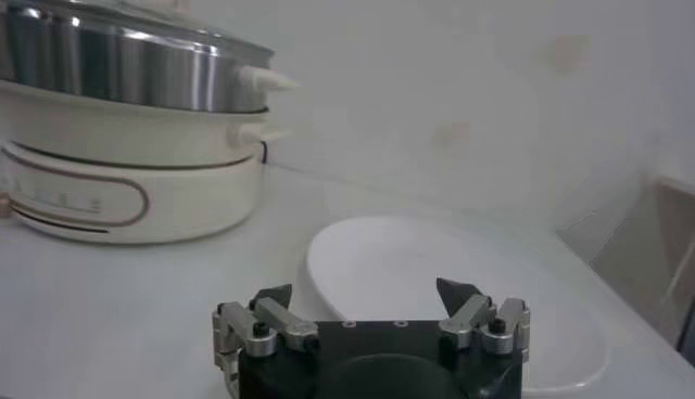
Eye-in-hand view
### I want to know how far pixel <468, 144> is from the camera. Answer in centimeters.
I'd estimate 69.8 centimetres.

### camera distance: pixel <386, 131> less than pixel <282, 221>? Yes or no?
no

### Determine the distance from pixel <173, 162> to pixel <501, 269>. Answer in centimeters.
Roughly 42.1 centimetres.

